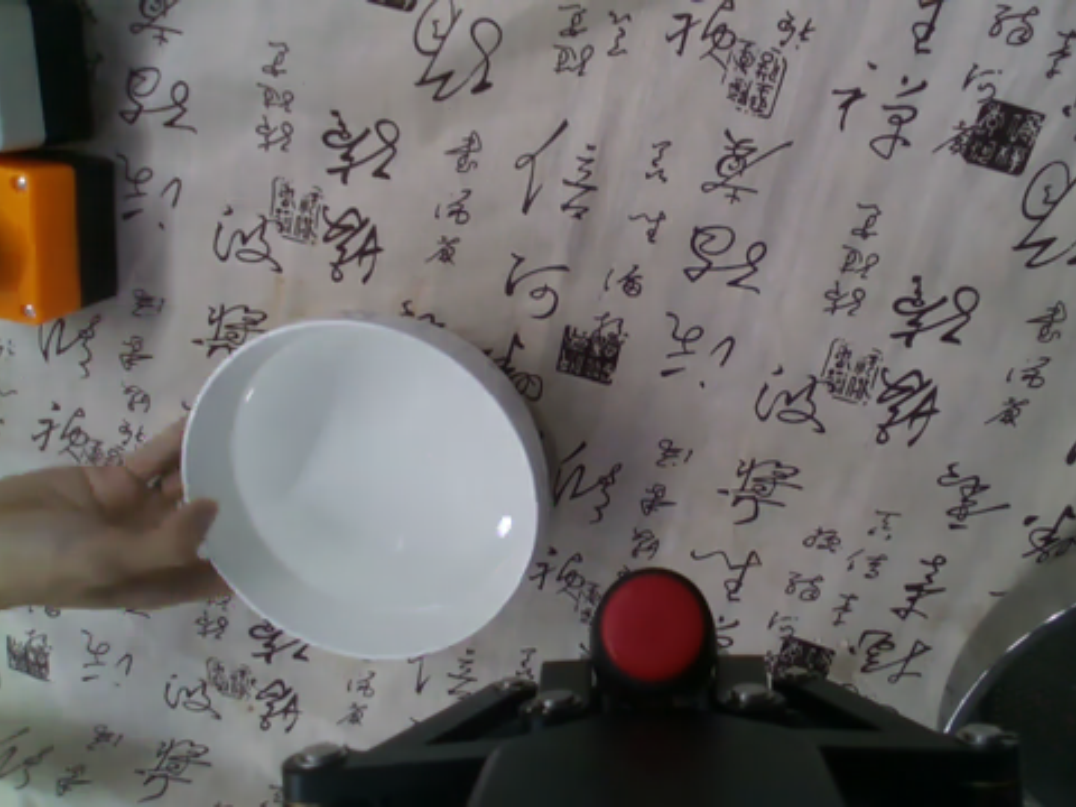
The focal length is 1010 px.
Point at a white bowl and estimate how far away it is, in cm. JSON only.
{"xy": [362, 456], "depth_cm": 56.1}
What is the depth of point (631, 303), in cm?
53.2
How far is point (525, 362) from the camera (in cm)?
55.0
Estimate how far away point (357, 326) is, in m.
0.48
